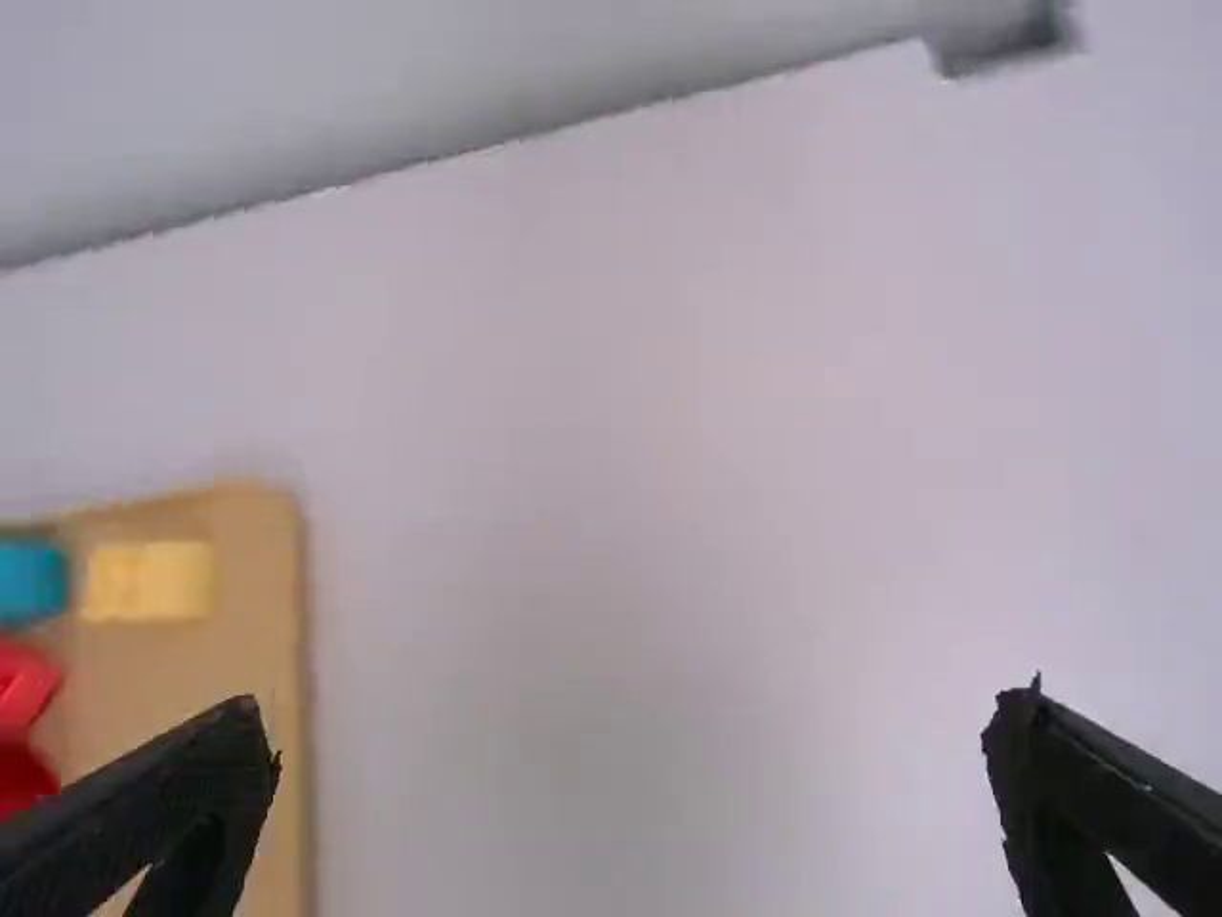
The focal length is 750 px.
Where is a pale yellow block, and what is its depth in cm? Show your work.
Pixel: (151, 579)
Endpoints: (146, 541), (146, 623)
Size in the image = 623 - 541 = 82 px
Real size ≈ 3.5 cm
Depth = focal length * real size / size in the image = 750 * 3.5 / 82 = 32.0 cm
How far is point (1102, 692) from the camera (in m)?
0.26
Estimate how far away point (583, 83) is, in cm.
38.6
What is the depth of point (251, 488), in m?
0.33
